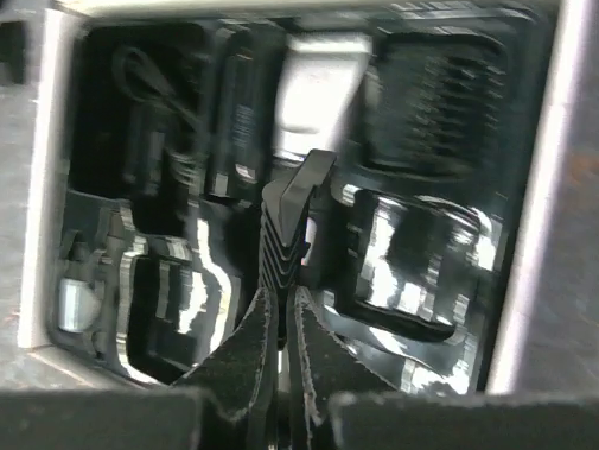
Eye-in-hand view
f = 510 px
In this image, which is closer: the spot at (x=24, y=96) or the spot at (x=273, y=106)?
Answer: In the depth comparison of the spot at (x=24, y=96) and the spot at (x=273, y=106), the closer one is the spot at (x=273, y=106).
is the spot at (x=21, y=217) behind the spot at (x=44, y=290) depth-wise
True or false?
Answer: true
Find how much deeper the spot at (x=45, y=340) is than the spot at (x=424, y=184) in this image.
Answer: Along the depth axis, the spot at (x=45, y=340) lies beyond the spot at (x=424, y=184) by 115 millimeters.
